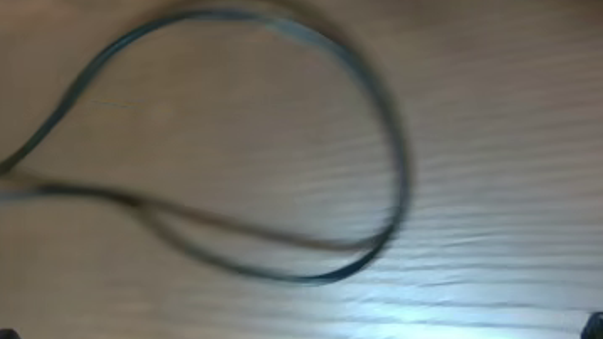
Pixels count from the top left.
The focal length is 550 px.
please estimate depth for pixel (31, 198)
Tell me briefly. 29 cm from the camera.
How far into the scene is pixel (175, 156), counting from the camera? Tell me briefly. Depth: 26 cm.
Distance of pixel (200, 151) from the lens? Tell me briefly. Around 25 cm.
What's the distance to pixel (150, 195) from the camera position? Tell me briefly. That's 26 cm.
